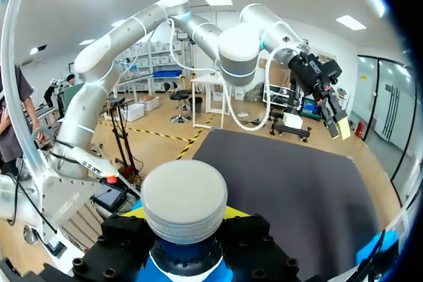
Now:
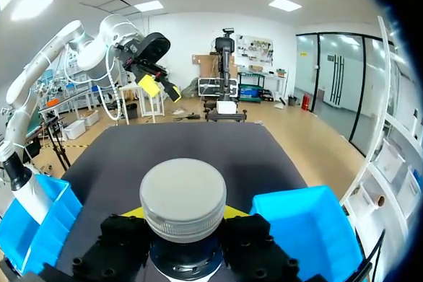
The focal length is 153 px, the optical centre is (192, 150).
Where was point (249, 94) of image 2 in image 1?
[310, 110]
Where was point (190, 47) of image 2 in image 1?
hidden
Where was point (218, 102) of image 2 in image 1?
[285, 114]
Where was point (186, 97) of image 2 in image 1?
[249, 100]
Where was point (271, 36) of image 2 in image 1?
[335, 52]
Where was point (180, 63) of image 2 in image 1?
hidden
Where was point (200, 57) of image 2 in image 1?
[268, 62]
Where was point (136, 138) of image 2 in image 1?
[260, 155]
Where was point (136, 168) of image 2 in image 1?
[279, 197]
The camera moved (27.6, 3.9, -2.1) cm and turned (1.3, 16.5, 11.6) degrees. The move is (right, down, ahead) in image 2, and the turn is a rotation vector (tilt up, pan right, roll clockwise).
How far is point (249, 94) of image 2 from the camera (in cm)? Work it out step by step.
Same point in image 1: (310, 110)
Lens distortion: too large to triangulate
Estimated depth ≈ 359.0 cm
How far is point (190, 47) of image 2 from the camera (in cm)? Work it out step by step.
Same point in image 1: hidden, so can't triangulate
Estimated depth ≈ 339.5 cm
